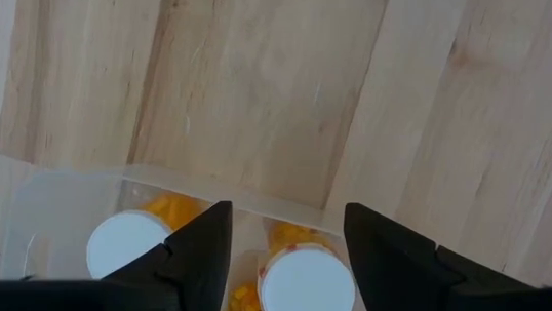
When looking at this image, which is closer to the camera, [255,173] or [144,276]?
[144,276]

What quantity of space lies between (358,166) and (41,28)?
227mm

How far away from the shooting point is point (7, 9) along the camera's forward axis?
21.0 cm

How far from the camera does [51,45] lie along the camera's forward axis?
213 millimetres

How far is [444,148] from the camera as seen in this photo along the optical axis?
221 millimetres

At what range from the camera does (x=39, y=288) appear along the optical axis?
3.4 centimetres

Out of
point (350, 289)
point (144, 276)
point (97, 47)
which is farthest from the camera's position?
point (97, 47)

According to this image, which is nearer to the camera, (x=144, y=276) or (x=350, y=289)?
(x=144, y=276)

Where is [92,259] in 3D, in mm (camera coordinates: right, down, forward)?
(-89, 50, 156)

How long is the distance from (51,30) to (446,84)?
258mm

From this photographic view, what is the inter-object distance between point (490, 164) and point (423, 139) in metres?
0.048

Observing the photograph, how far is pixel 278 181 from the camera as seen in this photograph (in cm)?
22.3

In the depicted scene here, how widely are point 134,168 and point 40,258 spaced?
9.9 centimetres

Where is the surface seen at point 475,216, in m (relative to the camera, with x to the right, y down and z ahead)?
(0.134, 0.041, 0.226)

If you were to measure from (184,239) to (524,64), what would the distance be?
0.238 meters

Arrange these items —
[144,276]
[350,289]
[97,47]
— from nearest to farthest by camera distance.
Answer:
[144,276] → [350,289] → [97,47]

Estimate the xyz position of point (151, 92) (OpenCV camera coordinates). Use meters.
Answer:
(-0.082, -0.041, 0.216)

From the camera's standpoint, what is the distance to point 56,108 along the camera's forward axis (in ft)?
0.714

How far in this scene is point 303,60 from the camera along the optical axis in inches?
8.43

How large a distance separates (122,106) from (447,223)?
23.2 centimetres

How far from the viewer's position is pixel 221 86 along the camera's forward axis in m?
0.216

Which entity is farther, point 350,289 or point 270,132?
point 270,132

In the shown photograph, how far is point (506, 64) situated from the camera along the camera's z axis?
8.44 inches
